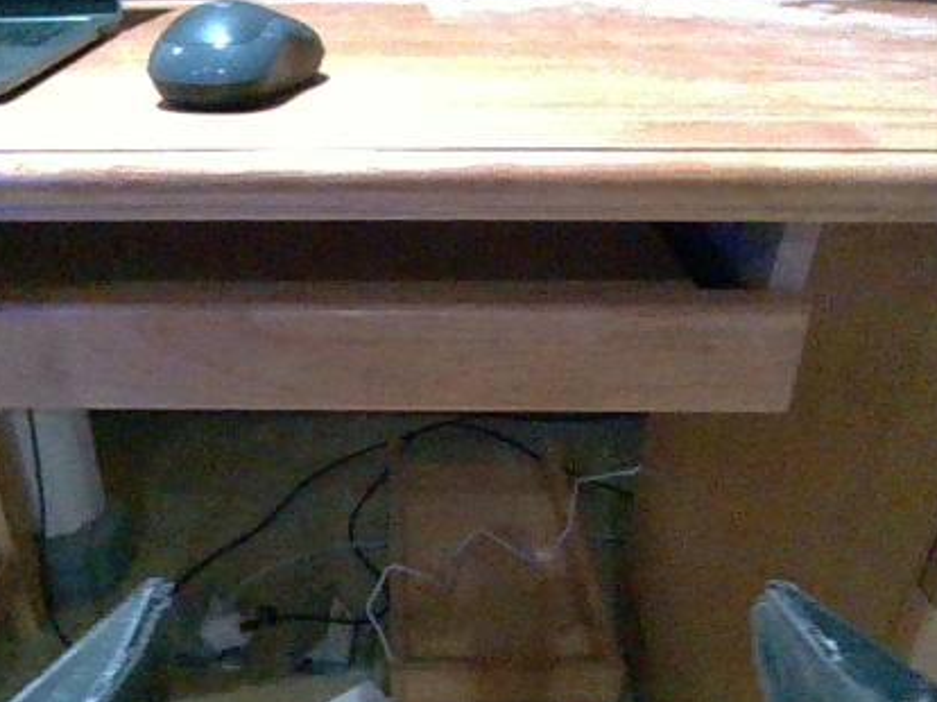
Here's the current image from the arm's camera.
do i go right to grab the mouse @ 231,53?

No

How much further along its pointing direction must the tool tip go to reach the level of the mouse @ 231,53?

Close to 12.4 inches.

